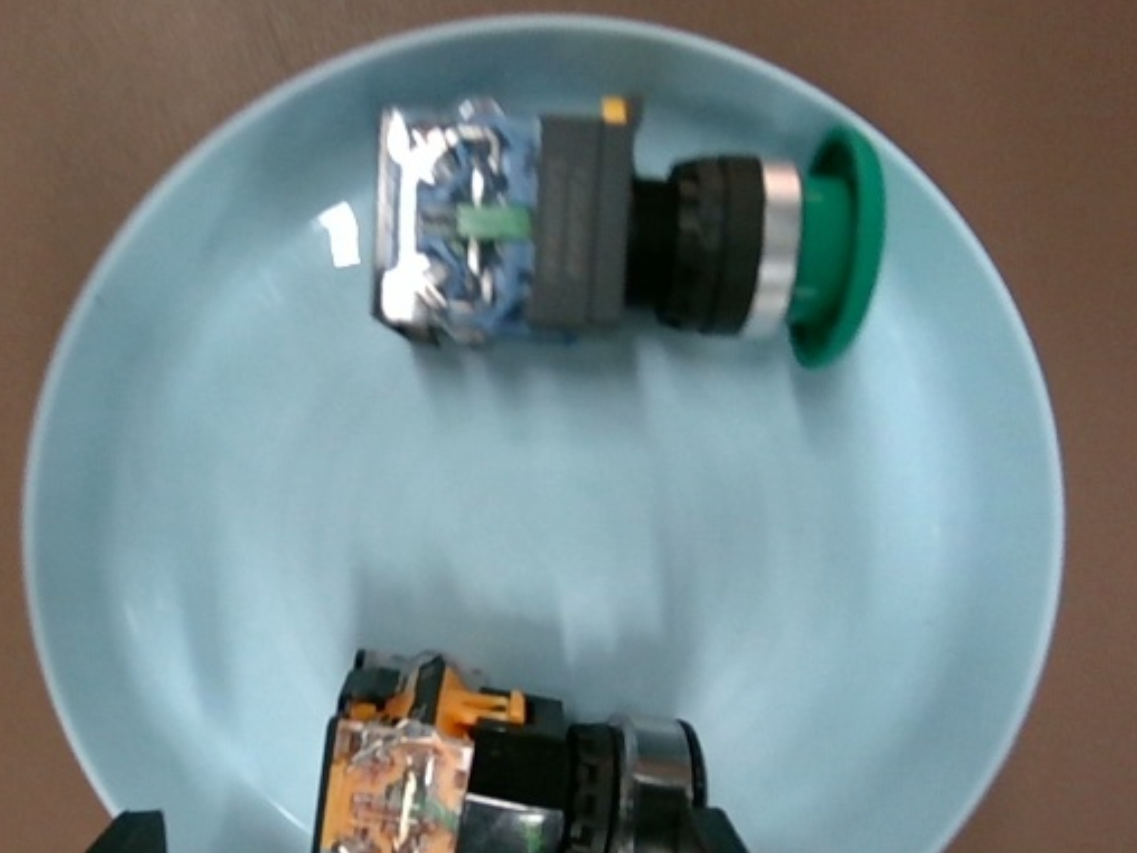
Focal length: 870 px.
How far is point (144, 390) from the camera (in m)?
0.160
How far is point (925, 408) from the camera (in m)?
0.156
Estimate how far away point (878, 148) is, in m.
0.138
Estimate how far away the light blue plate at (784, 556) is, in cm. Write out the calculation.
True size ~ 18.0 cm
Edges: (25, 520), (1062, 520)
Size in the image = 1062 - 25 = 1037 px
Depth = focal length * true size / size in the image = 870 * 18.0 / 1037 = 15.1 cm
